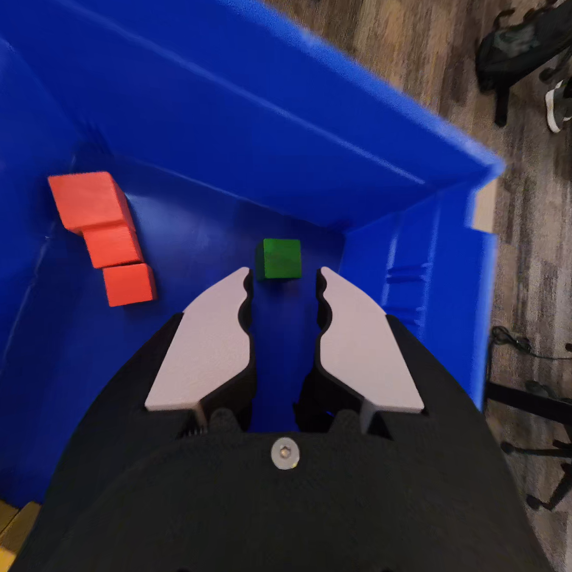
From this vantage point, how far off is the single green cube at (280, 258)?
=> About 15.0 centimeters.
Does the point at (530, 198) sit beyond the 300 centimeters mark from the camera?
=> No.
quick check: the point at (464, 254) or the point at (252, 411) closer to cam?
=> The point at (464, 254).
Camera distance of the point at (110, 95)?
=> About 10.8 centimeters.
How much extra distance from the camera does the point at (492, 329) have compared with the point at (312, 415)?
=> About 116.2 centimeters.
